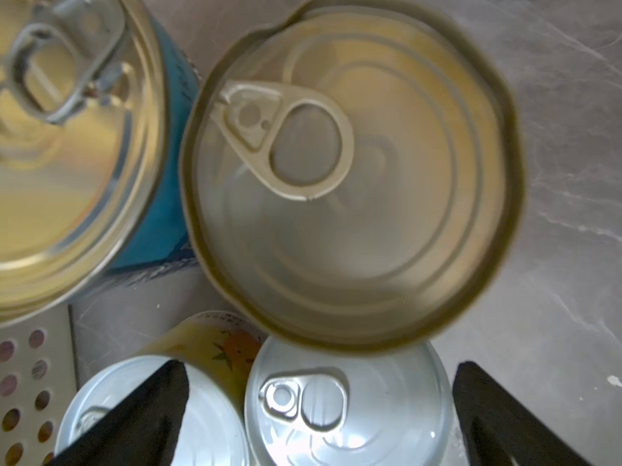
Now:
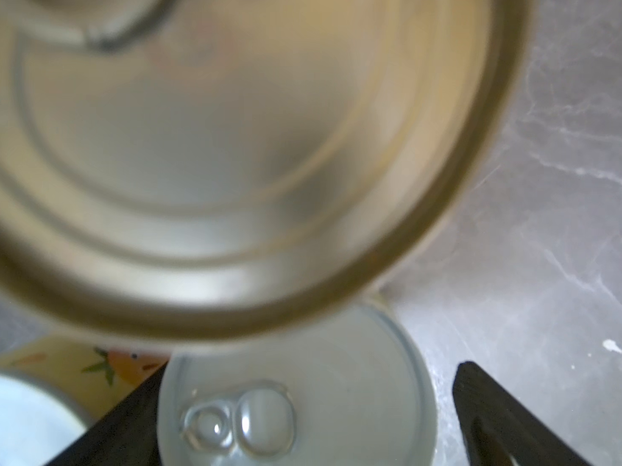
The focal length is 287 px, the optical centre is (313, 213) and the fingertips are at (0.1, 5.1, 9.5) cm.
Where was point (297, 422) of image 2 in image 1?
[347, 406]
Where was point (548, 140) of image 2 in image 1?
[553, 201]
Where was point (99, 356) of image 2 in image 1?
[219, 349]
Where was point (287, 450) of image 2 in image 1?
[336, 427]
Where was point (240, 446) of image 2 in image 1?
[301, 418]
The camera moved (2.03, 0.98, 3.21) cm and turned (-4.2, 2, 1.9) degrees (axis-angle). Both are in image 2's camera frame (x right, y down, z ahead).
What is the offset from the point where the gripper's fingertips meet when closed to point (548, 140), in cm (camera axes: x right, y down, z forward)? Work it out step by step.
Same point in image 1: (553, 201)
Lens distortion: small, but non-square pixels can throw off triangulation
Depth ≈ 13.9 cm
Right of the camera ≈ 11.4 cm
Down from the camera ≈ -3.3 cm
From the fingertips = (right, down, depth) − fingertips = (11.4, -3.3, 13.9) − (0.1, 5.1, 9.5) = (11.3, -8.4, 4.4) cm
If I closed now, would that point be between the fingertips? no
